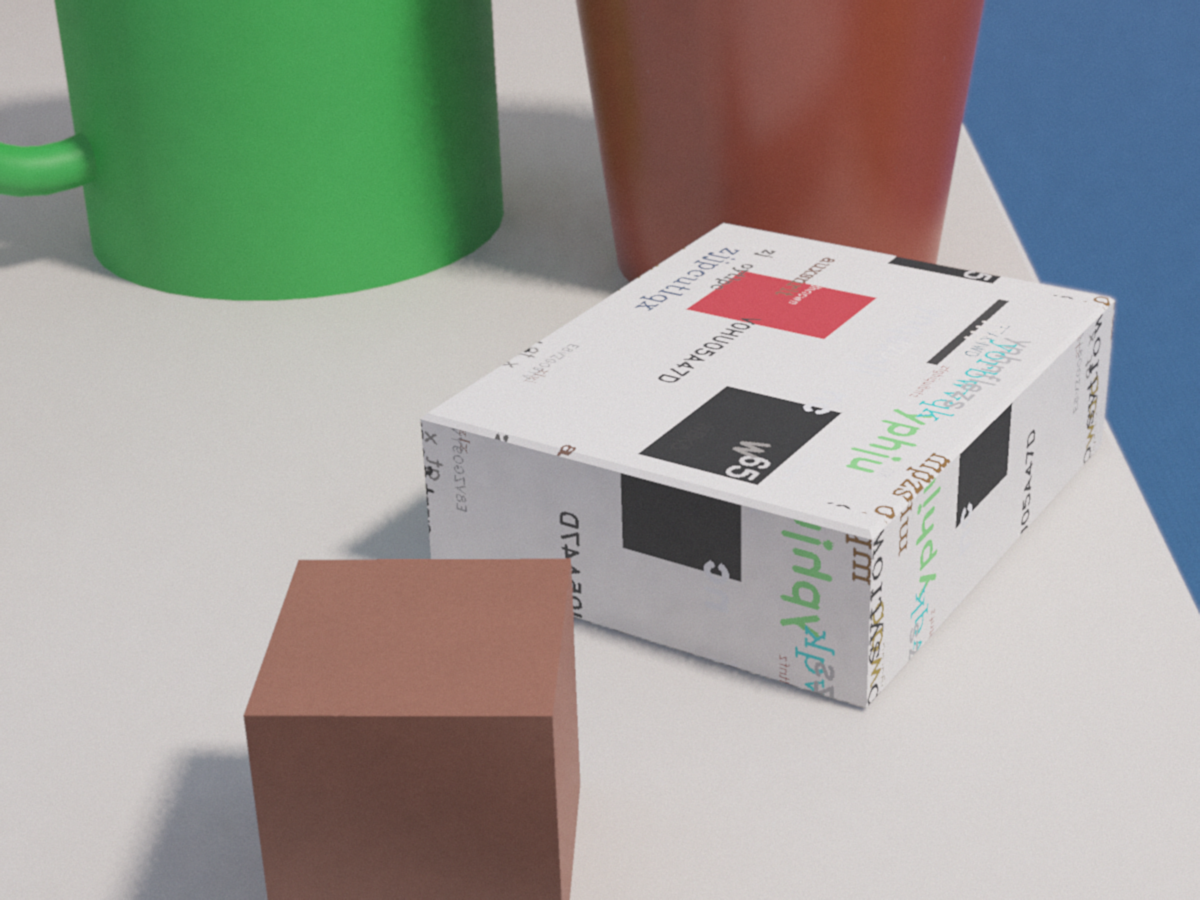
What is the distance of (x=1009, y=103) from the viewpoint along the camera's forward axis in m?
3.240

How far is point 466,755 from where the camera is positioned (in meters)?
0.214

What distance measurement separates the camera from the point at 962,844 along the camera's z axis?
24.2 centimetres

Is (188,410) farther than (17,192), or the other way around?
(17,192)

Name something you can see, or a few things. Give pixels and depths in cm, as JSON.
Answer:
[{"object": "box", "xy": [778, 450], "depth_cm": 27.6}]

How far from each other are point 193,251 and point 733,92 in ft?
0.367

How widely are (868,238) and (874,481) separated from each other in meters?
0.119

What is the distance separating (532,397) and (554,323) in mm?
93

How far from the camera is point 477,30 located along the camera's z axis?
1.326 feet

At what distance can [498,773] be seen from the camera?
0.215 m

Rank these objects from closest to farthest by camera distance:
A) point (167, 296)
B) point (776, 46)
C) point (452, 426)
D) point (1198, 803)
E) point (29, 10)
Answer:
point (1198, 803) → point (452, 426) → point (776, 46) → point (167, 296) → point (29, 10)

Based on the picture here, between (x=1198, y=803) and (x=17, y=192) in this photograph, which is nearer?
(x=1198, y=803)

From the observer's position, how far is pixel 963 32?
36.9 cm

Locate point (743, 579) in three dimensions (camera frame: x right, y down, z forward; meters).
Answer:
(0.019, 0.017, 0.269)

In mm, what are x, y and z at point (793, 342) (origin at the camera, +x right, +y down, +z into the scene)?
(29, -16, 307)

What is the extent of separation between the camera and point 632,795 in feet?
0.829

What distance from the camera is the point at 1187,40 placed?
3.524 metres

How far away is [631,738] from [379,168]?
0.165 metres
